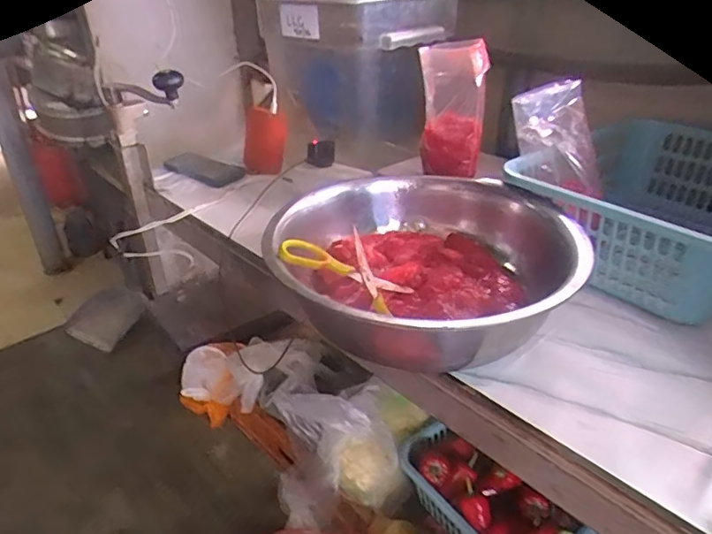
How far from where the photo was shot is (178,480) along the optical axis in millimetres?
1237

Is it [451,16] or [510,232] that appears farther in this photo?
[451,16]

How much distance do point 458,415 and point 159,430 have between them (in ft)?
3.61

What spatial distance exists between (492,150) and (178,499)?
1078 mm

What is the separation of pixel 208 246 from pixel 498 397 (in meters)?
0.54

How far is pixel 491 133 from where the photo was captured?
121.7 cm

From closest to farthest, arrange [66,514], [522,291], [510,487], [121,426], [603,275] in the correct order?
[522,291], [603,275], [510,487], [66,514], [121,426]

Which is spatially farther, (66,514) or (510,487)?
(66,514)

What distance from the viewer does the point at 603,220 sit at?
628 millimetres

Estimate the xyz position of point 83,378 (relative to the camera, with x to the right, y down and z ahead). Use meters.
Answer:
(-0.823, 0.337, 1.580)

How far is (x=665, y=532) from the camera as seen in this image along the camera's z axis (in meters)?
0.41

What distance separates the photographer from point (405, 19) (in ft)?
2.80

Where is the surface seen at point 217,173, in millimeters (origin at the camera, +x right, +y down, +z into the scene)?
(-272, -183, 1030)

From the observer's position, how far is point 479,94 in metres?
0.79

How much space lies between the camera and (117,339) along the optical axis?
1775mm

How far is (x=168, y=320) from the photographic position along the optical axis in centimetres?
158.5

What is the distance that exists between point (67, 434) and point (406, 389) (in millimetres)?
1177

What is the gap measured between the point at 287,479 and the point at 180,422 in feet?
1.57

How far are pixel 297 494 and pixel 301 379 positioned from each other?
229 mm

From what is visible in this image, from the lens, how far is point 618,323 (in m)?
0.62

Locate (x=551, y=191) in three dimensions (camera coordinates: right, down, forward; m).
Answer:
(0.250, -0.096, 0.667)

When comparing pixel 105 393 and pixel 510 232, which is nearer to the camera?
pixel 510 232

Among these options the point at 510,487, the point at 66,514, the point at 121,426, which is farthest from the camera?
the point at 121,426
